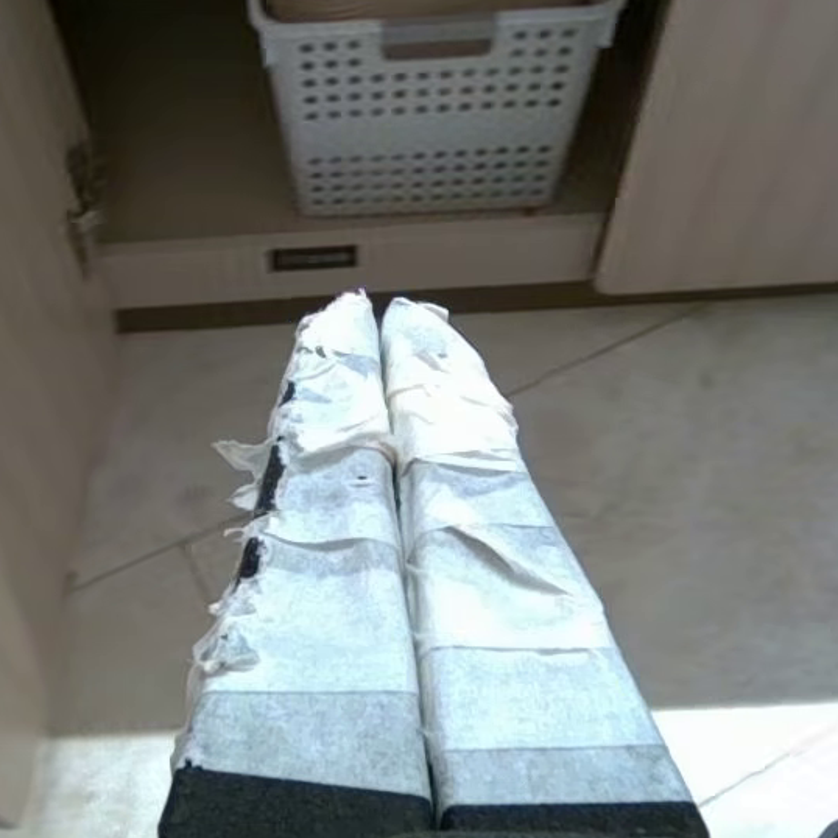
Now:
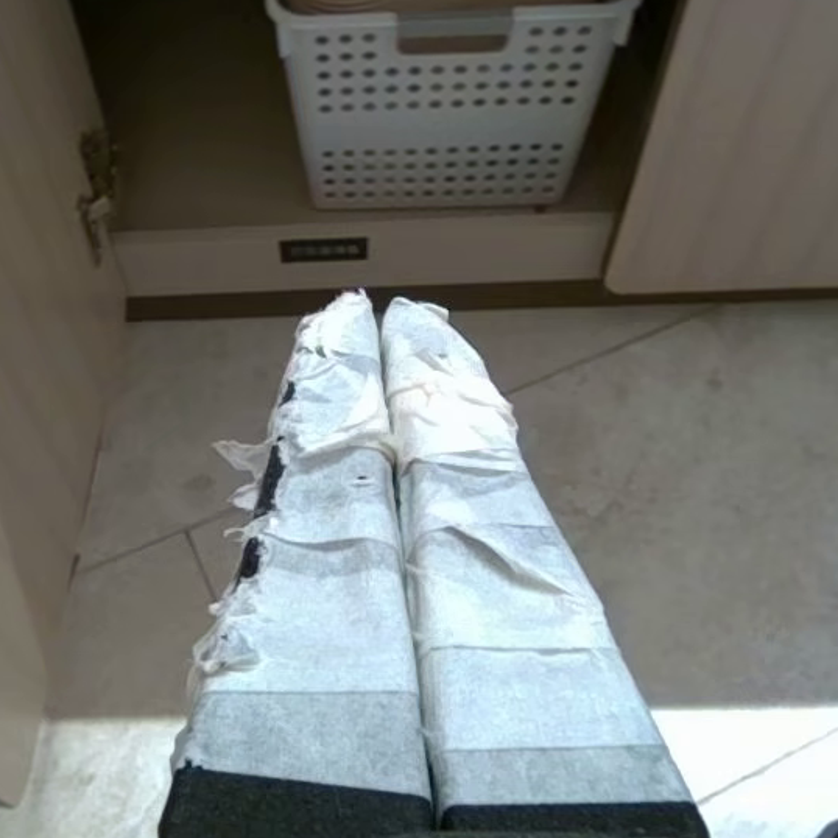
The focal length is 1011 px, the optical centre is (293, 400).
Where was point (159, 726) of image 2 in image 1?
[159, 741]
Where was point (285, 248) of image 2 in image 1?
[274, 257]
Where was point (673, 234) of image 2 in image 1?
[663, 233]
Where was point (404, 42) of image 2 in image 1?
[388, 49]
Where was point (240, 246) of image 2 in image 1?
[229, 256]
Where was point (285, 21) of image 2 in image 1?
[269, 30]
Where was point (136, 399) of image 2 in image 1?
[128, 412]
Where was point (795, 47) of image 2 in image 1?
[779, 45]
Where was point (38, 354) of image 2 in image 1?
[28, 370]
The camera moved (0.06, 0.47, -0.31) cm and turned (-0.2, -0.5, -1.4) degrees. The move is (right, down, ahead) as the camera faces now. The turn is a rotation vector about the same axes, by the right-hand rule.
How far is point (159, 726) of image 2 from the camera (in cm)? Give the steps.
Same point in image 1: (159, 741)
Lens distortion: small
Corrected for the turn = (159, 741) rotated by (0.2, 0.5, 1.4) degrees = (160, 733)
Disparity in y = 733 − 726 = 7 px, too small to triangulate
Estimated depth ≈ 70.9 cm
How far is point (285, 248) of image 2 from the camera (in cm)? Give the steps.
Same point in image 1: (274, 257)
Lens distortion: small
Corrected for the turn = (274, 257) rotated by (0.2, 0.5, 1.4) degrees = (286, 253)
Disparity in y = 253 − 248 = 5 px, too small to triangulate
Estimated depth ≈ 80.5 cm
